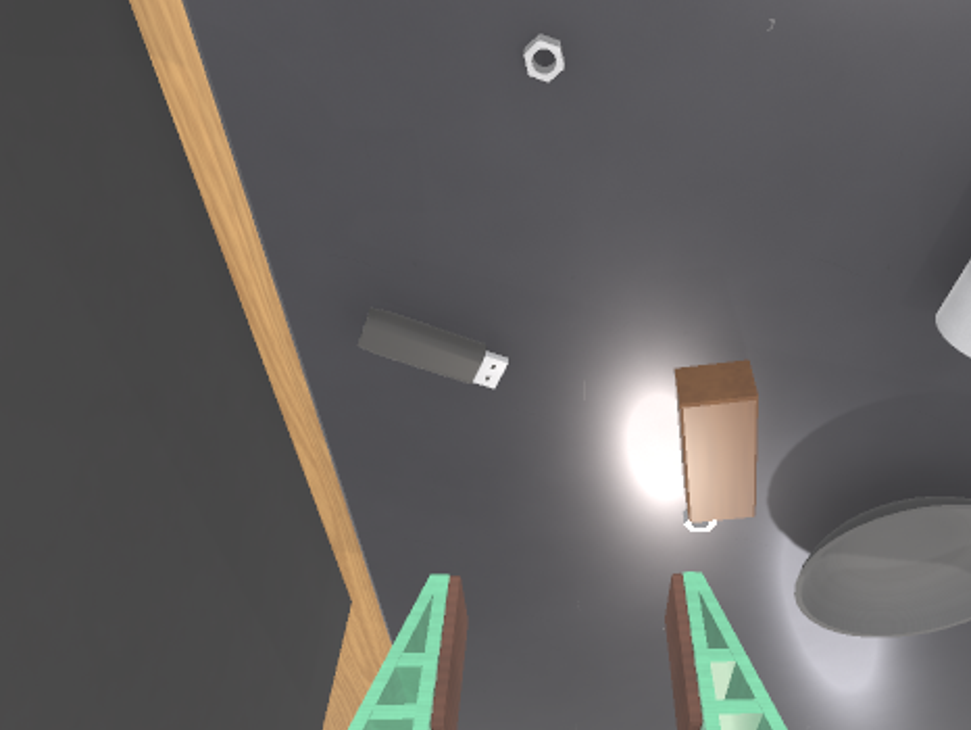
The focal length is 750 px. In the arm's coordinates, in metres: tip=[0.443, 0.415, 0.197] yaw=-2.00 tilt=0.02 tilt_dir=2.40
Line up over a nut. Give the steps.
Nut: pixel (536, 67)
Going straight down, the gripper lands at: (568, 151)
Error right in the picture ≈ -0.009 m
Error up in the picture ≈ 0.026 m
Picture right, in the arm's axes = (cos(yaw), sin(yaw)) = (cos(-2.00), sin(-2.00)) = (-0.416, -0.909)
Picture up, in the arm's axes = (-sin(yaw), cos(yaw)) = (0.909, -0.416)
Move = error right × picture right + error up × picture up = -0.009 × (-0.416, -0.909) + 0.026 × (0.909, -0.416) = (0.027, -0.003) m
New position = tip + move = (0.443, 0.415) + (0.027, -0.003) = (0.470, 0.412) m
Distance to move = √(0.027² + (-0.003)²) = 0.027 m
Lined up already (within 0.02 m)? 0.027 ≥ 0.02, so no
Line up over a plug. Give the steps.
Plug: pixel (430, 349)
Going straight down, the gripper lands at: (568, 151)
Error right in the picture ≈ -0.048 m
Error up in the picture ≈ -0.068 m
Picture right, in the arm's axes = (cos(yaw), sin(yaw)) = (cos(-2.00), sin(-2.00)) = (-0.416, -0.909)
Picture up, in the arm's axes = (-sin(yaw), cos(yaw)) = (0.909, -0.416)
Move = error right × picture right + error up × picture up = -0.048 × (-0.416, -0.909) + (-0.068) × (0.909, -0.416) = (-0.042, 0.072) m
New position = tip + move = (0.443, 0.415) + (-0.042, 0.072) = (0.401, 0.487) m
Distance to move = √((-0.042)² + 0.072²) = 0.083 m
Lined up already (within 0.02 m)? 0.083 ≥ 0.02, so no
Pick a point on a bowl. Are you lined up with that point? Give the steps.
Bowl: pixel (917, 568)
Going straight down, the gripper lands at: (568, 151)
Error right in the picture ≈ 0.171 m
Error up in the picture ≈ -0.214 m
Picture right, in the arm's axes = (cos(yaw), sin(yaw)) = (cos(-2.00), sin(-2.00)) = (-0.416, -0.909)
Picture up, in the arm's axes = (-sin(yaw), cos(yaw)) = (0.909, -0.416)
Move = error right × picture right + error up × picture up = 0.171 × (-0.416, -0.909) + (-0.214) × (0.909, -0.416) = (-0.266, -0.066) m
New position = tip + move = (0.443, 0.415) + (-0.266, -0.066) = (0.177, 0.349) m
Distance to move = √((-0.266)² + (-0.066)²) = 0.274 m
Lined up (within 0.02 m)? 0.274 ≥ 0.02, so no
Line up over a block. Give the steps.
Block: pixel (717, 439)
Going straight down, the gripper lands at: (568, 151)
Error right in the picture ≈ 0.054 m
Error up in the picture ≈ -0.102 m
Picture right, in the arm's axes = (cos(yaw), sin(yaw)) = (cos(-2.00), sin(-2.00)) = (-0.416, -0.909)
Picture up, in the arm's axes = (-sin(yaw), cos(yaw)) = (0.909, -0.416)
Move = error right × picture right + error up × picture up = 0.054 × (-0.416, -0.909) + (-0.102) × (0.909, -0.416) = (-0.115, -0.007) m
New position = tip + move = (0.443, 0.415) + (-0.115, -0.007) = (0.328, 0.408) m
Distance to move = √((-0.115)² + (-0.007)²) = 0.115 m
Lined up already (within 0.02 m)? 0.115 ≥ 0.02, so no
